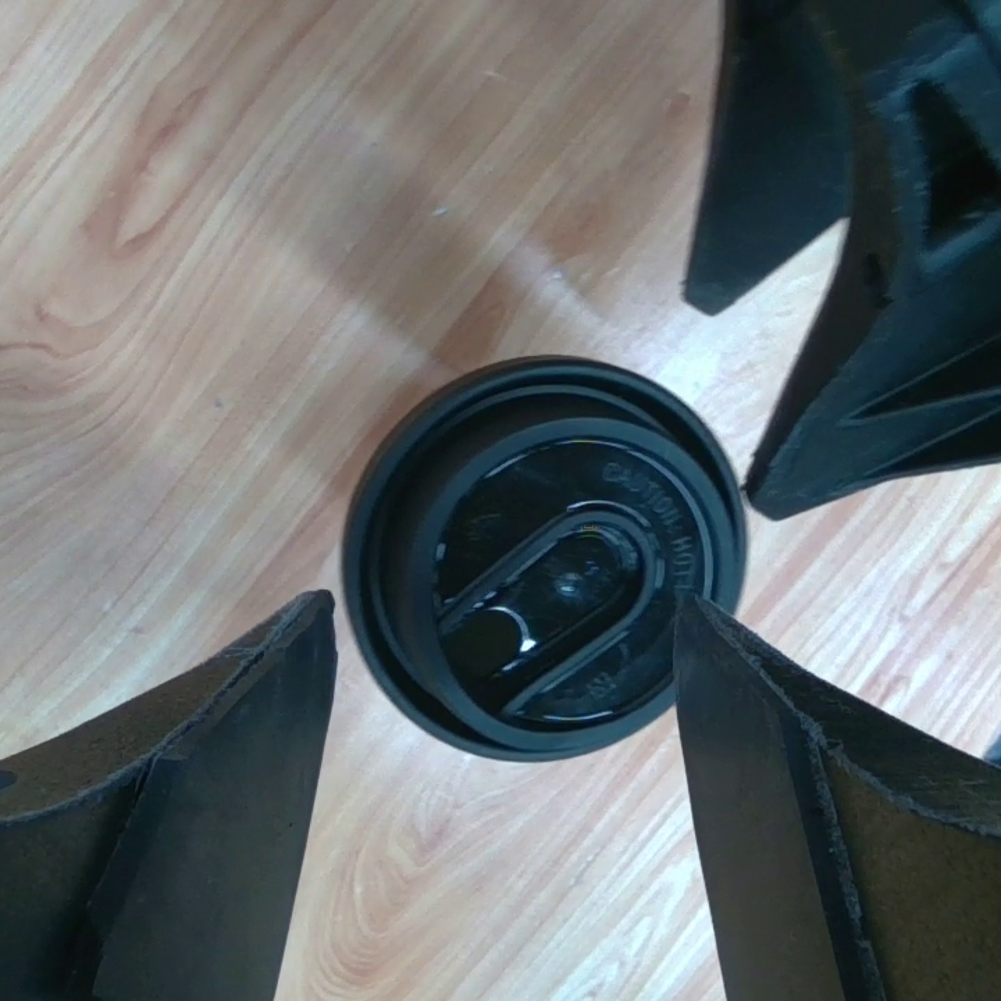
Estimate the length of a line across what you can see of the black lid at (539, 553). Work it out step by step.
Real span ~ 8.4 cm
Edges: (424, 726), (653, 384)
Span in the image = sqrt((653 - 424)**2 + (726 - 384)**2) = 412 px
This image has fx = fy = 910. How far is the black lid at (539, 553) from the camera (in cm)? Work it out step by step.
Distance from the camera = focal length * real span / span in the image = 910 * 8.4 / 412 = 18.6 cm
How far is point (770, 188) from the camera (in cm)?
21.3
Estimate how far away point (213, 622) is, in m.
0.269
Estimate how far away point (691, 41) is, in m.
0.273
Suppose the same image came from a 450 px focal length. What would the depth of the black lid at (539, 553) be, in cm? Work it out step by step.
Distance from the camera = focal length * real span / span in the image = 450 * 8.4 / 412 = 9.2 cm
